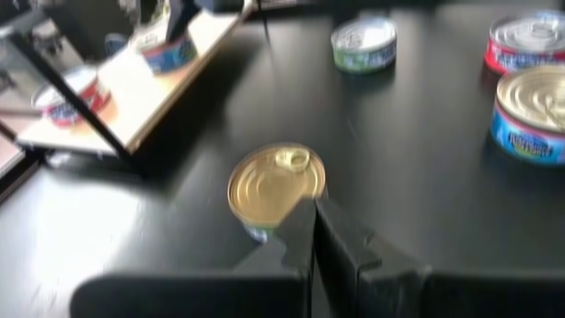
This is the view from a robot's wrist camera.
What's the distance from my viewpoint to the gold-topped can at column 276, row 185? 255mm
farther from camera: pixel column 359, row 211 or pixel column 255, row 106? Pixel column 255, row 106
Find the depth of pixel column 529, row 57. 294mm
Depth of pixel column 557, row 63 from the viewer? 288mm
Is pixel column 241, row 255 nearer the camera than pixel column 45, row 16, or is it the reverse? Pixel column 241, row 255
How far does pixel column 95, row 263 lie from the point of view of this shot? 287mm
